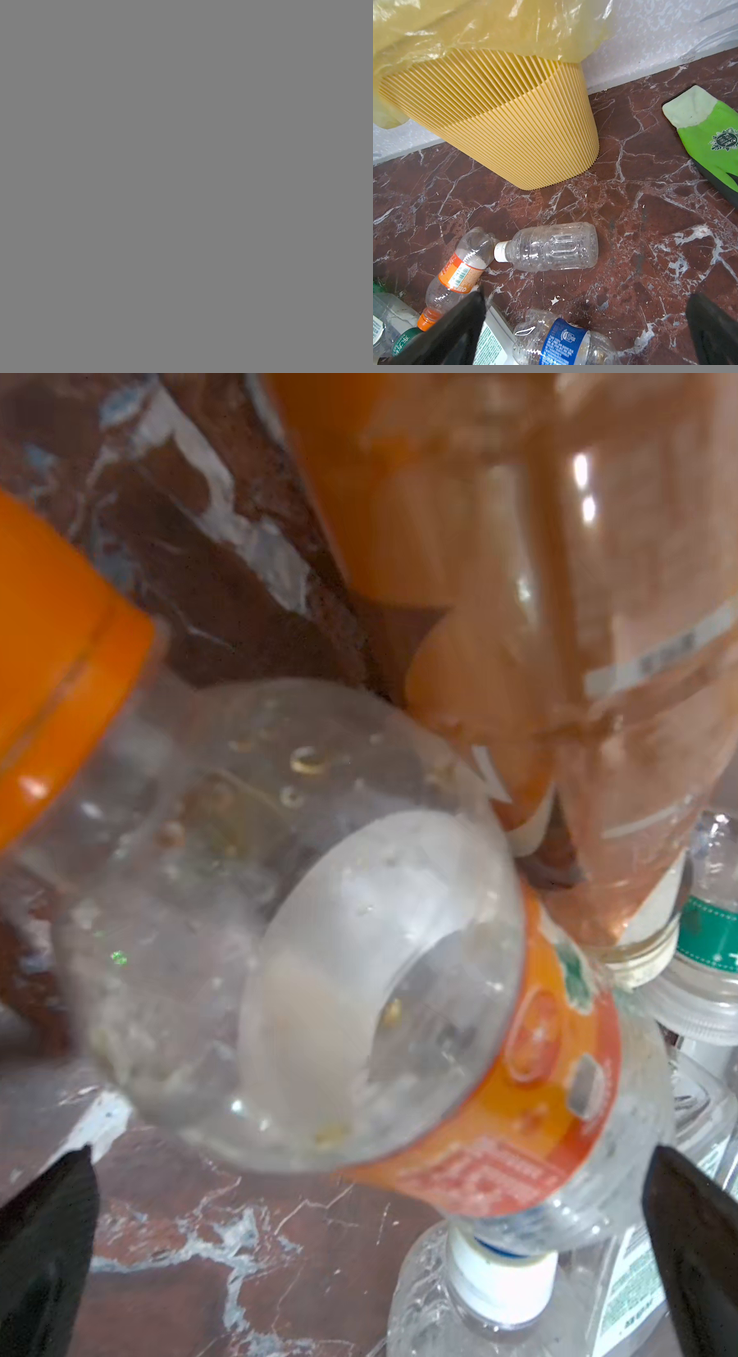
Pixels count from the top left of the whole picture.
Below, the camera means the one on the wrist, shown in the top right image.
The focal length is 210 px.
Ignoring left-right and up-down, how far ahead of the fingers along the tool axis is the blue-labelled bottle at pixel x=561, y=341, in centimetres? 7.6 centimetres.
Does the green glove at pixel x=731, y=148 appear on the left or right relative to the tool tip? Right.
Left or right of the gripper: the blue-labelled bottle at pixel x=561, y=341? Left.
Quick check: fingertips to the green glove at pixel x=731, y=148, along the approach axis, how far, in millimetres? 236 millimetres.
